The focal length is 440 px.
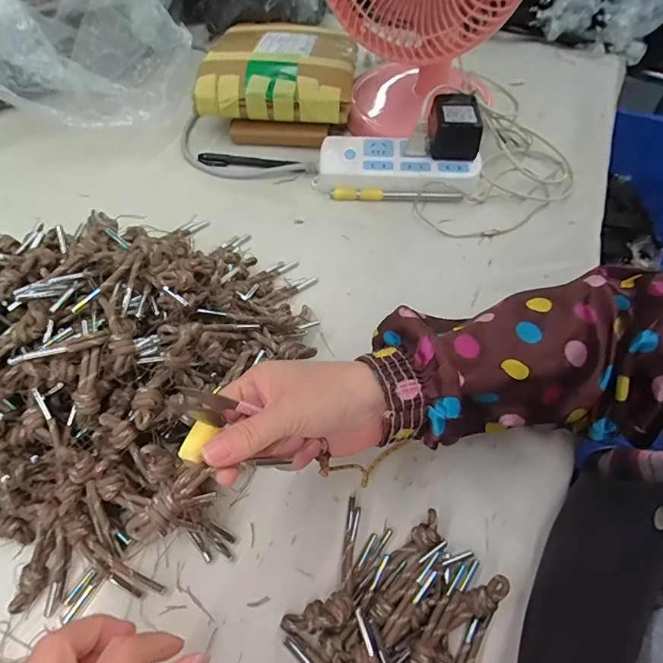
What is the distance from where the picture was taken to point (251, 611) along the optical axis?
289mm

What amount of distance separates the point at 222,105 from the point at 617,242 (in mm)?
1029

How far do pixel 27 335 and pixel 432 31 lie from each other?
0.481 m

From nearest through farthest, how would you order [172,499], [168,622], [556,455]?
[172,499]
[168,622]
[556,455]

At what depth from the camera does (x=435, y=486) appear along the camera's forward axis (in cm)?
32.9

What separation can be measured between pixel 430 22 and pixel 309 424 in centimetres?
45.0

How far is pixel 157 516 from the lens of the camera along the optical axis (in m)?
0.213

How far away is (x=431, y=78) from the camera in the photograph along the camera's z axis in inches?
22.54

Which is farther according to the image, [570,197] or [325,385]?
[570,197]

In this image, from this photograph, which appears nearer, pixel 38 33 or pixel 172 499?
pixel 172 499

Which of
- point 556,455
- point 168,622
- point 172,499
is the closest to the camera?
point 172,499

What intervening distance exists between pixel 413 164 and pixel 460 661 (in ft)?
1.490

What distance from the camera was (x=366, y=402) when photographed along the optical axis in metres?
0.261

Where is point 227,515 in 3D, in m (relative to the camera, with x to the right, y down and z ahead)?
(-0.076, 0.135, 0.323)

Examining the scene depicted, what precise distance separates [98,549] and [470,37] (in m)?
0.564

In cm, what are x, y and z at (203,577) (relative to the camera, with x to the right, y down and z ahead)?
(-8.7, 16.8, 30.0)

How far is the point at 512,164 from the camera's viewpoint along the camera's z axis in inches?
19.98

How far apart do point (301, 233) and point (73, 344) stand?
0.253m

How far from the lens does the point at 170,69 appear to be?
566mm

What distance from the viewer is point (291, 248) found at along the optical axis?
18.40 inches

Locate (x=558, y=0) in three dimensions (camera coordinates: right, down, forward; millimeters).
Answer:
(367, -535, 710)

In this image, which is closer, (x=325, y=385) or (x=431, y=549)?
(x=325, y=385)

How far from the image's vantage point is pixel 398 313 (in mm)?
292
